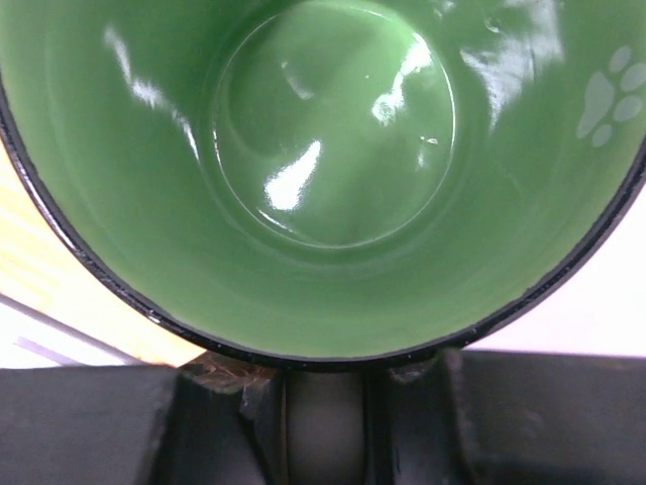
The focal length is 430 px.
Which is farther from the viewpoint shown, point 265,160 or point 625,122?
point 265,160

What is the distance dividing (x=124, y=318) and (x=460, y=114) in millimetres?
182

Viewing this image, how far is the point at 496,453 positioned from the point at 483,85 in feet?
0.43

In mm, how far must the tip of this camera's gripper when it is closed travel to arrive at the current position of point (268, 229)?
31

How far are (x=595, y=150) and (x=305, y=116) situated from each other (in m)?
0.10

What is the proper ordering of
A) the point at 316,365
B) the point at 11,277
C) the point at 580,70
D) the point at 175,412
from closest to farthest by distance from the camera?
1. the point at 175,412
2. the point at 316,365
3. the point at 580,70
4. the point at 11,277

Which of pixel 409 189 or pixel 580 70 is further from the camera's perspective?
pixel 409 189

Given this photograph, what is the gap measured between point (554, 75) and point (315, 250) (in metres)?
0.10

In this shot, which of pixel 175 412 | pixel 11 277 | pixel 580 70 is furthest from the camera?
pixel 11 277

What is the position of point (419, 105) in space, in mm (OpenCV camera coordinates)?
(36, -51, 160)

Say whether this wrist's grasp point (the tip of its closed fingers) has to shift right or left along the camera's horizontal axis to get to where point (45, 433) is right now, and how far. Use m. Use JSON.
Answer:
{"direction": "left", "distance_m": 0.016}

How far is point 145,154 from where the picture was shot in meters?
0.12

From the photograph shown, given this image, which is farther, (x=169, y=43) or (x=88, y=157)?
(x=169, y=43)

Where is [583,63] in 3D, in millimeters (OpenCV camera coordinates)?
(59, -41, 96)

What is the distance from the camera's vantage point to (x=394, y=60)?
0.16 m

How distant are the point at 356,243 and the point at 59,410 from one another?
0.14 meters

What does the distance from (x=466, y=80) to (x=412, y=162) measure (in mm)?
34

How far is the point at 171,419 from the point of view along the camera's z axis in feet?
0.11

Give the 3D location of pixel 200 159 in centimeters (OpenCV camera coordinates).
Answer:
(-4.3, -3.0, 15.4)

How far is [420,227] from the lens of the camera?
0.510ft

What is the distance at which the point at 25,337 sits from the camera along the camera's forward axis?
8.37 inches

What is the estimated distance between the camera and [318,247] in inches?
6.50

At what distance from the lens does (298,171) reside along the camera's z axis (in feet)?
0.55

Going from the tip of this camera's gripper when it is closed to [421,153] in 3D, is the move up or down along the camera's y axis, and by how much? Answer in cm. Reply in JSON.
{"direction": "up", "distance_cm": 5.1}

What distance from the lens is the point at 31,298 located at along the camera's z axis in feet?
0.67

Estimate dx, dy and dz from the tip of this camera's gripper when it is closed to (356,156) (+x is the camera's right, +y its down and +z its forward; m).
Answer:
(0.017, -0.050, 0.016)

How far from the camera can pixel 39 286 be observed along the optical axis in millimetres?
203
